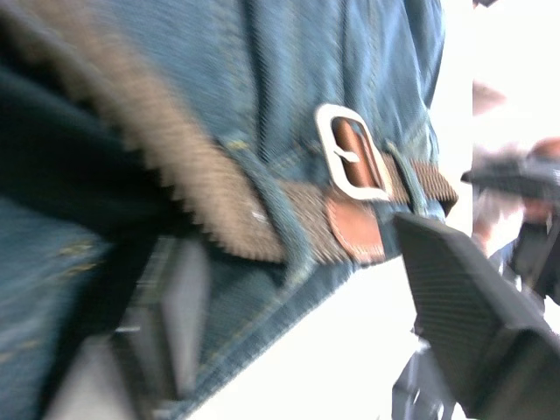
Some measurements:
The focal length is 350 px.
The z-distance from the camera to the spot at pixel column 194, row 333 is 7.4 centimeters.
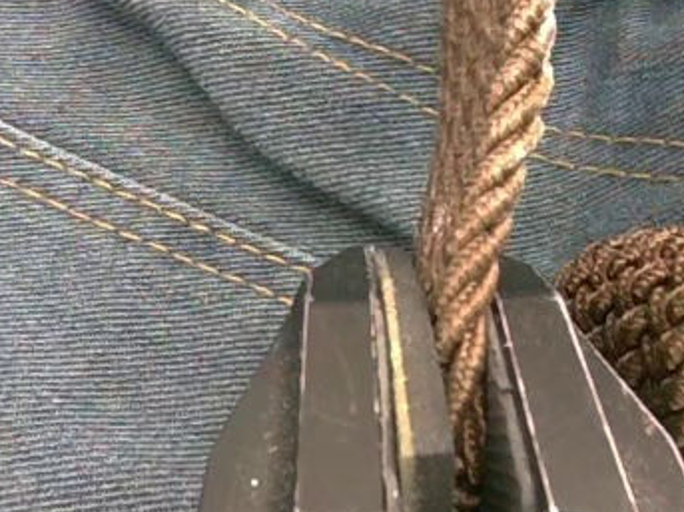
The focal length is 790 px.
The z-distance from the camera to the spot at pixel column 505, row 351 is 6.9 centimeters.
